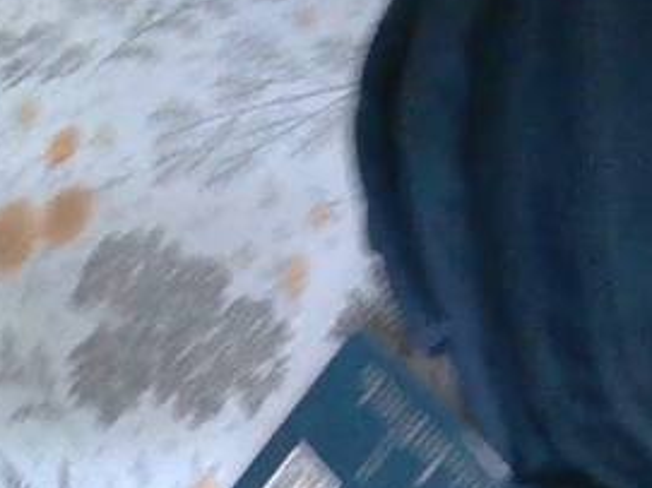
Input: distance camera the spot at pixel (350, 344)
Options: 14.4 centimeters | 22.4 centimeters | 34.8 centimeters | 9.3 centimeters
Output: 34.8 centimeters
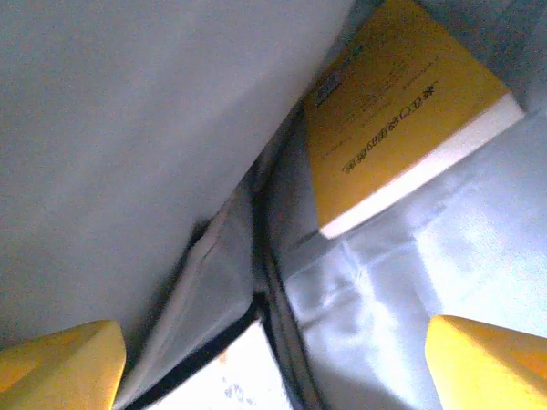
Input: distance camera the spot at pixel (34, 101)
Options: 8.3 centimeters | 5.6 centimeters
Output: 8.3 centimeters
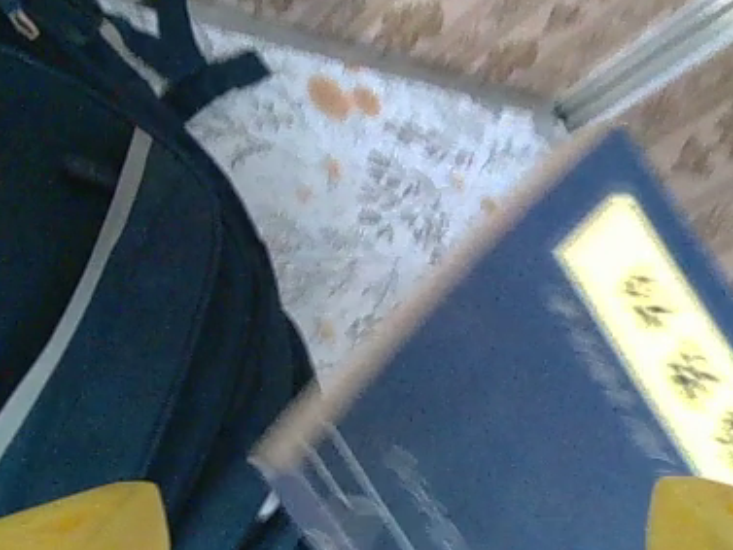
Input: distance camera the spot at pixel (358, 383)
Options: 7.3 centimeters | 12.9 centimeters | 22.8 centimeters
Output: 12.9 centimeters
